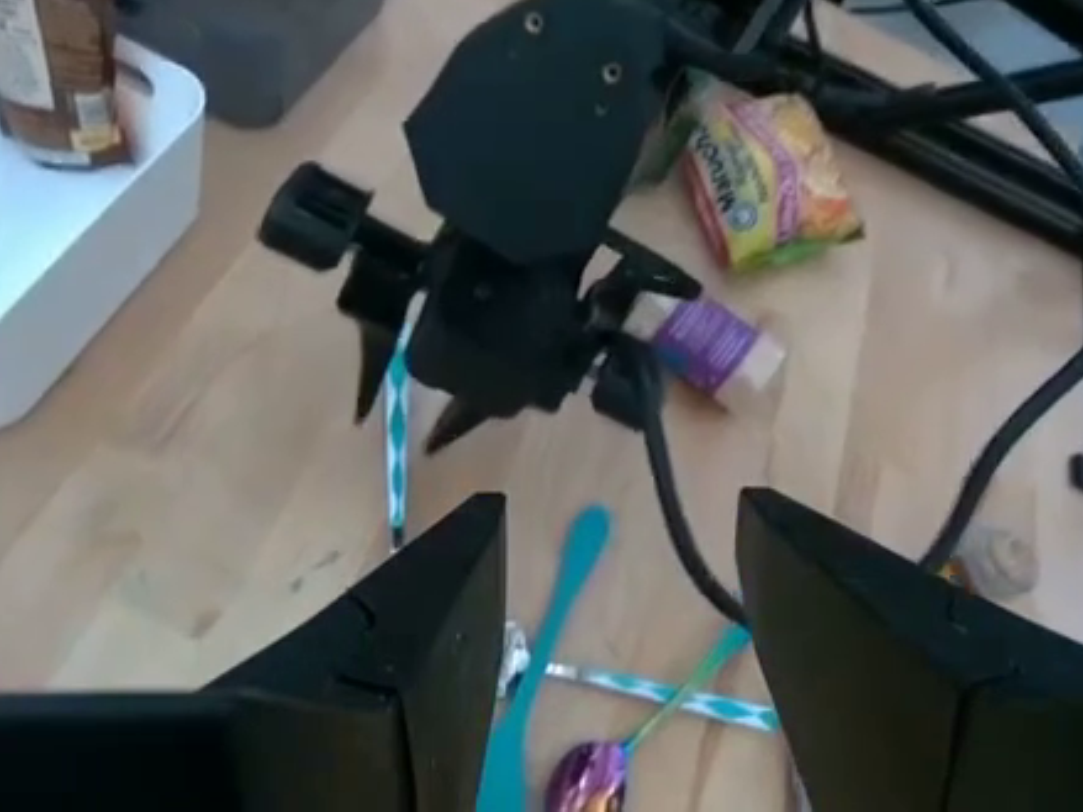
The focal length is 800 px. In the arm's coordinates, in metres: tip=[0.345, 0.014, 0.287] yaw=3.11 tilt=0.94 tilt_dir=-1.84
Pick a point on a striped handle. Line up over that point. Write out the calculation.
Striped handle: pixel (393, 418)
Spot straight below the gripper: (366, 761)
Error right in the picture ≈ -0.005 m (measured in the arm's xy plane; from this camera angle, the point appears right of the landing spot)
Error up in the picture ≈ 0.163 m
Picture right, in the arm's axes = (cos(yaw), sin(yaw)) = (cos(3.11), sin(3.11)) = (-1.000, 0.032)
Picture up, in the arm's axes = (-sin(yaw), cos(yaw)) = (-0.032, -1.000)
Move = error right * picture right + error up * picture up = -0.005 * (-1.000, 0.032) + 0.163 * (-0.032, -1.000) = (0.000, -0.163) m
Target = tip + move = (0.345, 0.014) + (0.000, -0.163) = (0.345, -0.149) m
Length of the move = sqrt(0.000^2 + (-0.163)^2) = 0.163 m
Lined up before the move (within 0.02 m)? 0.163 >= 0.02, so no
